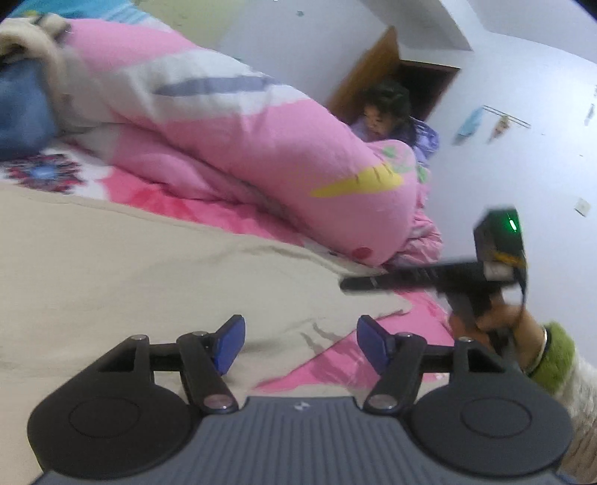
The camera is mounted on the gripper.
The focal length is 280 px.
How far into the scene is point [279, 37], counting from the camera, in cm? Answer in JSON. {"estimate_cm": 178.3}
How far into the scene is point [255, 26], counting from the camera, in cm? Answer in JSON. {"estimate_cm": 166.0}
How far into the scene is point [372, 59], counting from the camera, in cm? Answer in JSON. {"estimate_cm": 178.8}
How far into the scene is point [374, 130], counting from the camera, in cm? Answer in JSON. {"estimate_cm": 98.5}
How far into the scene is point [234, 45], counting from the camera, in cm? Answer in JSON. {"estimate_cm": 171.9}
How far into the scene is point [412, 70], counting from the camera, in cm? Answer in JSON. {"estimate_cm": 206.7}
